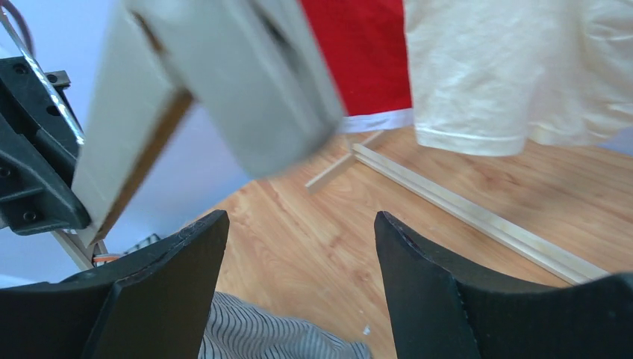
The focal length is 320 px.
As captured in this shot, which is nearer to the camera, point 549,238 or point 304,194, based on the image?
point 549,238

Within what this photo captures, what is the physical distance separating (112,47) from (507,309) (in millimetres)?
98

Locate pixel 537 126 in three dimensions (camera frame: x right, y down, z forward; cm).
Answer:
(18.2, -4.1, 25.8)

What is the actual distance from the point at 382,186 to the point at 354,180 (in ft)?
0.213

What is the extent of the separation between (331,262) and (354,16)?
38.2cm

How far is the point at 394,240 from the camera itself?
0.116 m

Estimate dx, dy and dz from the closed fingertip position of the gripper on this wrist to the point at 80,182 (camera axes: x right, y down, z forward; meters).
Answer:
(-0.105, -0.017, 0.002)

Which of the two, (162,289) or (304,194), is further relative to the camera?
(304,194)

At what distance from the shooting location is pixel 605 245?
0.409 metres

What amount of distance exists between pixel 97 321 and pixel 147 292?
1.8 cm

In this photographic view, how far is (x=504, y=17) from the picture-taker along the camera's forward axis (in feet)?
0.685

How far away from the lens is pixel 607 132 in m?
0.255

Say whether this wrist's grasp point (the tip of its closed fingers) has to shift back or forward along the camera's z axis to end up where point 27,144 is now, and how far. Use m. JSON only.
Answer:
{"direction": "forward", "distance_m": 0.029}

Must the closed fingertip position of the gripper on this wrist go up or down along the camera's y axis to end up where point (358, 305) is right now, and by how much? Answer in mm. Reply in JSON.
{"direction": "down", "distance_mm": 167}

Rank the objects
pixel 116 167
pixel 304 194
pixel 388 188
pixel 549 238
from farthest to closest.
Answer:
pixel 304 194
pixel 388 188
pixel 549 238
pixel 116 167

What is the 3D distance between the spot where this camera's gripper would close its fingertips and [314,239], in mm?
451

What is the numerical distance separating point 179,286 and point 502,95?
248mm

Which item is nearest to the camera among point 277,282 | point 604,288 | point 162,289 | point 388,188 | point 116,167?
point 604,288

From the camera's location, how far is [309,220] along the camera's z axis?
631mm

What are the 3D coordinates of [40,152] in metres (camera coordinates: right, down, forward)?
(-0.162, -0.015, 0.188)

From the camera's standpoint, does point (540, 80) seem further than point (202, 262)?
Yes

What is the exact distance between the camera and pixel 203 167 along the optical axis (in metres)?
0.766

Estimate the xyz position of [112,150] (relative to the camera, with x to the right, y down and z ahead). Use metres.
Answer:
(-0.067, -0.009, 0.106)

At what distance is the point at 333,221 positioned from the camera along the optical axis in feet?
1.984

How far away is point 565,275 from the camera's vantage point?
1.268 ft

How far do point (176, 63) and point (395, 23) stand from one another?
0.271m

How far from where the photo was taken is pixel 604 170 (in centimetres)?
48.4
